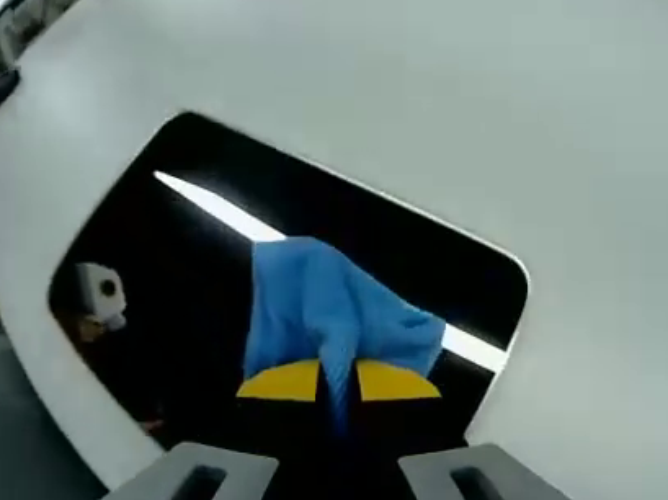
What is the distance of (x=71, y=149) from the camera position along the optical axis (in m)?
0.209

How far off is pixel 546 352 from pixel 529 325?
0.015 metres

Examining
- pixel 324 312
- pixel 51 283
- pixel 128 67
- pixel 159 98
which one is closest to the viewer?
pixel 324 312

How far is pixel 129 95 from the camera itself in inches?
8.68

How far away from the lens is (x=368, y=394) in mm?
88

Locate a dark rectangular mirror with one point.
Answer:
(188, 242)

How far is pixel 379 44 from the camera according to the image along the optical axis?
0.206m

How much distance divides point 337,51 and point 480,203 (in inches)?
5.55

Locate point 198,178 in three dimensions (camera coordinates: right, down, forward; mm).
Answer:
(-74, -38, 176)

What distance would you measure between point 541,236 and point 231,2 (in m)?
0.320

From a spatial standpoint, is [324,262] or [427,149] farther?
[427,149]

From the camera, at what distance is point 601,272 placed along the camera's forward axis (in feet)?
0.453

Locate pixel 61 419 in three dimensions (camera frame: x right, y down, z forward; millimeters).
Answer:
(-157, 108, 138)

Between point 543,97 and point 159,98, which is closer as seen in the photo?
point 543,97

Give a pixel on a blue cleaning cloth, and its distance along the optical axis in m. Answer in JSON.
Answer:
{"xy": [327, 316], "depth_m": 0.117}

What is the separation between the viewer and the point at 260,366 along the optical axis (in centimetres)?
12.5

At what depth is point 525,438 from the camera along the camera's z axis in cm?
11.9

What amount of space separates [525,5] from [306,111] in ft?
0.772

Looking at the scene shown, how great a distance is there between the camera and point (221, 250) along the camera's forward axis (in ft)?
0.524
